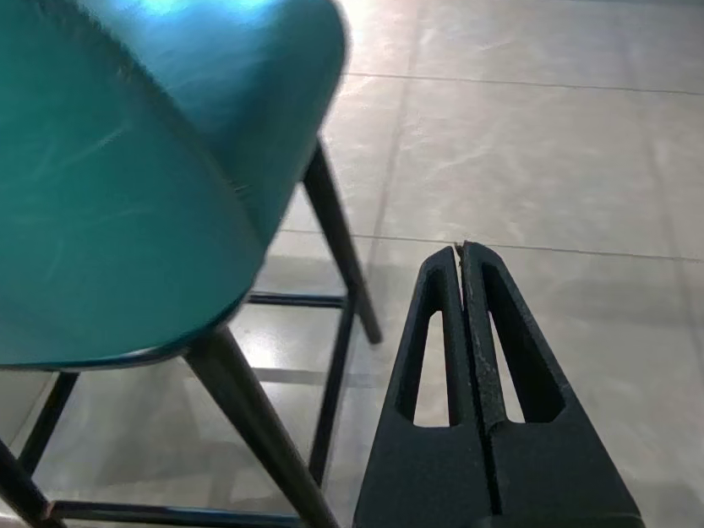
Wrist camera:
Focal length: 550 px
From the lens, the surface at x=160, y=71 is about 376 mm away.
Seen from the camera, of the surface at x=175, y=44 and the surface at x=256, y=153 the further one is the surface at x=175, y=44.
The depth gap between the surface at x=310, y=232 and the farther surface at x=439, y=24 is 510 mm.
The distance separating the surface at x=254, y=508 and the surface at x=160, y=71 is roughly 626 mm.
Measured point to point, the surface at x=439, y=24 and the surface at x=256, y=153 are 1490 mm apart.
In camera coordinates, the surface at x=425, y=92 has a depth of 1414 mm.
